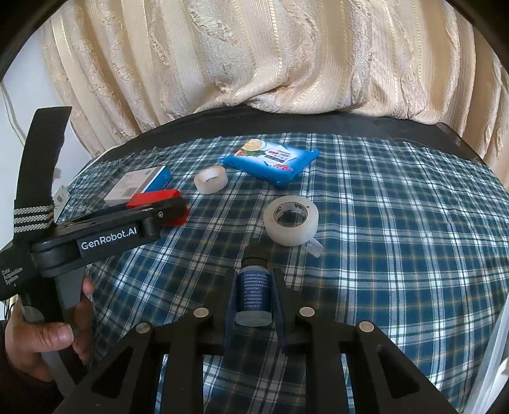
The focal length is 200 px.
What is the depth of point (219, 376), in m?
0.093
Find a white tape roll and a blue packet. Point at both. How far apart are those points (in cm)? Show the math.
White tape roll: pixel (211, 180), depth ≈ 21.1 cm
Blue packet: pixel (273, 163), depth ≈ 18.6 cm
Gap across the image ≈ 6.8 cm
Depth gap = 21.1 − 18.6 = 2.5 cm
Total distance = √(gap across the image² + depth gap²) = √(6.8² + 2.5²) = 7.2 cm
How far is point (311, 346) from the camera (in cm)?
5.6
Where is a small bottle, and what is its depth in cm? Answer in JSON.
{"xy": [253, 292], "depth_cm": 10.3}
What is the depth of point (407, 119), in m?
0.271
